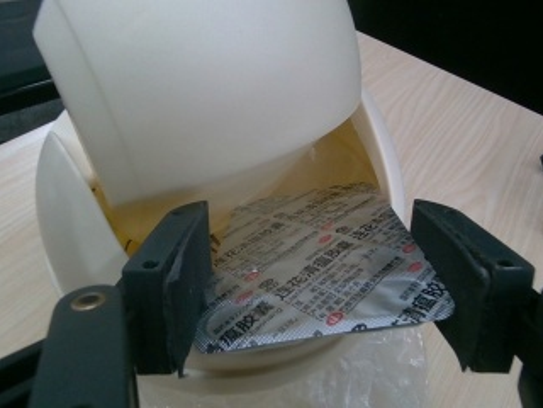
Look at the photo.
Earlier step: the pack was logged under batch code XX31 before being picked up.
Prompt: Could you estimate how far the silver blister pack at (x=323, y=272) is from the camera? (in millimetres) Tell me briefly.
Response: From the viewpoint of this photo, the silver blister pack at (x=323, y=272) is 91 millimeters away.

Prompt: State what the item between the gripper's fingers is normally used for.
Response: Packaging medicine capsules or pills

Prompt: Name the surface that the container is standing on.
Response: A light wood-grain tabletop

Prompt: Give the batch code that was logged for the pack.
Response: XX31

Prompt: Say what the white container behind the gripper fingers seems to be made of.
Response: It seems to be made of smooth plastic.

